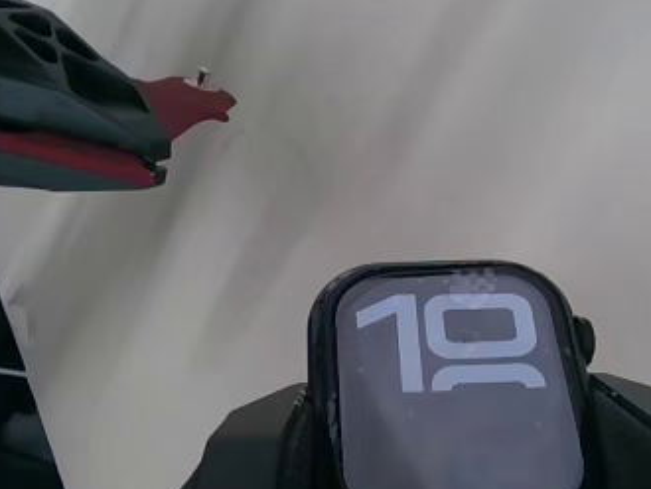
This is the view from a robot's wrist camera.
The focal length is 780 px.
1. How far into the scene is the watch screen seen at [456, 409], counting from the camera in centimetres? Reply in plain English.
Around 9.0 cm.
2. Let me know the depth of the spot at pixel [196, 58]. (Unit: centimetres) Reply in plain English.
Somewhere near 29.5 cm.
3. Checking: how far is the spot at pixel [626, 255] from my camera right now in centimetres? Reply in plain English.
About 14.1 cm from the camera.
